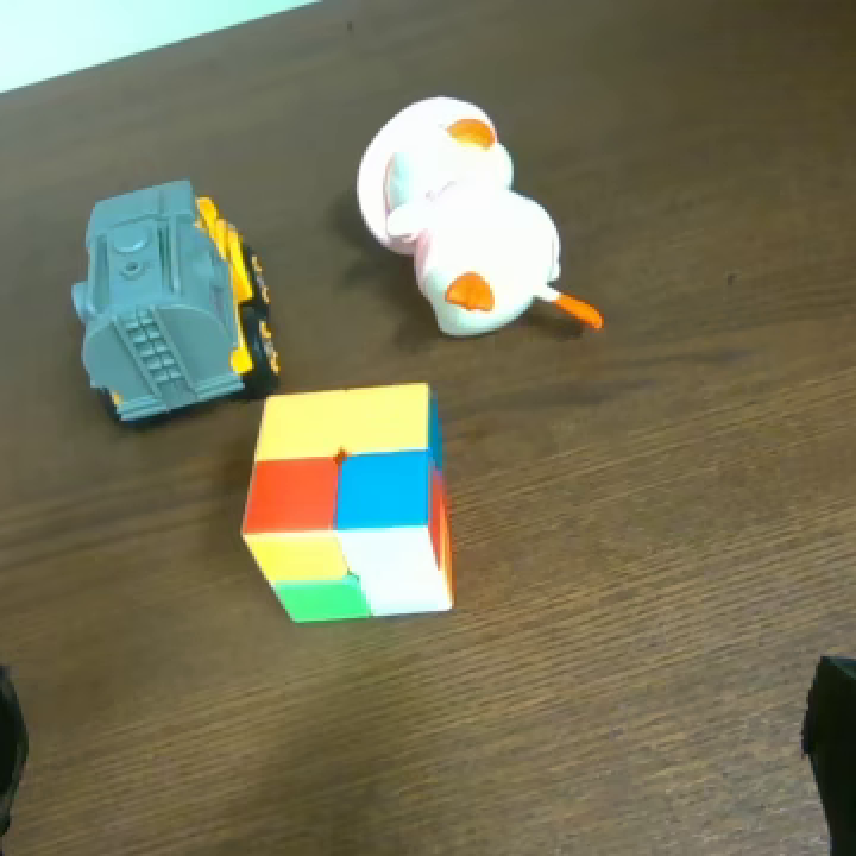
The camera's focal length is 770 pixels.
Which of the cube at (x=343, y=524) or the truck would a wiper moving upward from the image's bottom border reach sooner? the cube
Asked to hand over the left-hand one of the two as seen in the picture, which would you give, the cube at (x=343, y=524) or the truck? the truck
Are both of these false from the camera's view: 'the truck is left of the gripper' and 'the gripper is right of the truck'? no
